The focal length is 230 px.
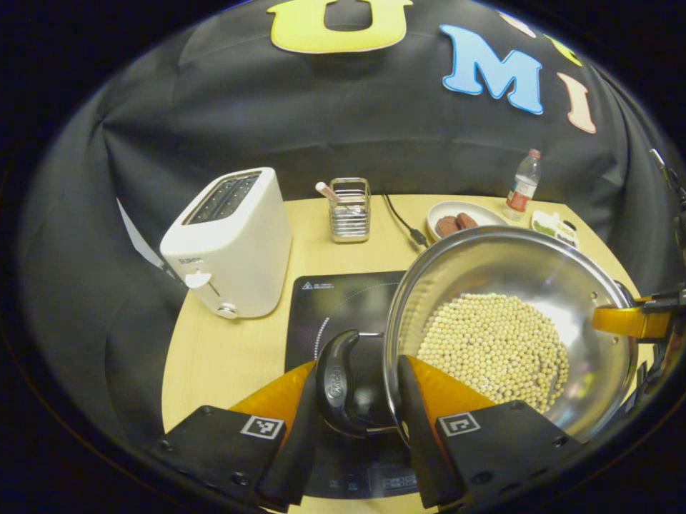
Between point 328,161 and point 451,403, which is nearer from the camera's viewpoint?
point 451,403

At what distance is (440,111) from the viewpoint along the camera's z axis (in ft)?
1.237

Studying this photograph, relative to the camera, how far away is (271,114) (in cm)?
37.4

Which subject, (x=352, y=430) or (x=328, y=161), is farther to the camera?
(x=328, y=161)

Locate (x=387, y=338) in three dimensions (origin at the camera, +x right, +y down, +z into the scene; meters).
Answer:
(0.026, 0.056, 0.127)

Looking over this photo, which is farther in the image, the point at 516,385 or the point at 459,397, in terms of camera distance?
the point at 516,385

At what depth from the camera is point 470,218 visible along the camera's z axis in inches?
17.65

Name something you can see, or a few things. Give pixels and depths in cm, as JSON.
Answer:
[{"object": "steel pot", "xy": [507, 285], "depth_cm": 19.7}, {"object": "induction cooktop", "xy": [335, 300], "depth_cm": 28.3}, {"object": "white toaster", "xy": [229, 242], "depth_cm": 21.1}]

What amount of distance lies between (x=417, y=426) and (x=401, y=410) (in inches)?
1.04

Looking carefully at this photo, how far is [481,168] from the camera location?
49.2 centimetres

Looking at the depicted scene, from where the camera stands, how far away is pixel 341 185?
438 millimetres

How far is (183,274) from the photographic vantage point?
0.220 metres

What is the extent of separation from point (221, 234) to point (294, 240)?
24.0 cm

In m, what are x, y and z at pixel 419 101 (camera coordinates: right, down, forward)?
(0.157, -0.385, 0.362)

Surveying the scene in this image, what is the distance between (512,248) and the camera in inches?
7.27

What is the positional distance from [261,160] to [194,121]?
21.7cm

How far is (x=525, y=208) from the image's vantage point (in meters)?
0.430

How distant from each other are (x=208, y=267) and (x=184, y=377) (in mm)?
218
